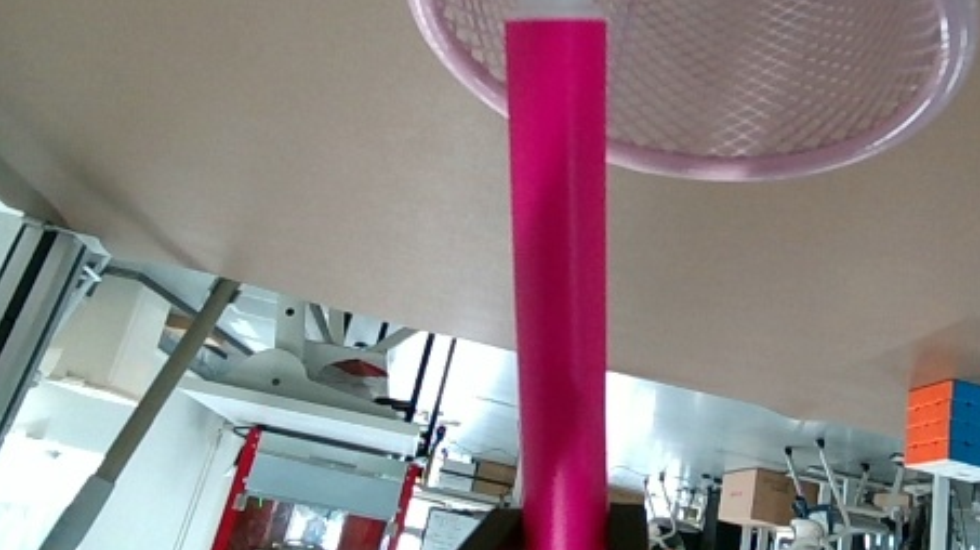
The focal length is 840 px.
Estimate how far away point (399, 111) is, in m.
0.382
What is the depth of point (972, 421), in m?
0.610
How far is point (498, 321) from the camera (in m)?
0.709
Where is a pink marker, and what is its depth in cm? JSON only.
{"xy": [557, 40], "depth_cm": 11.6}
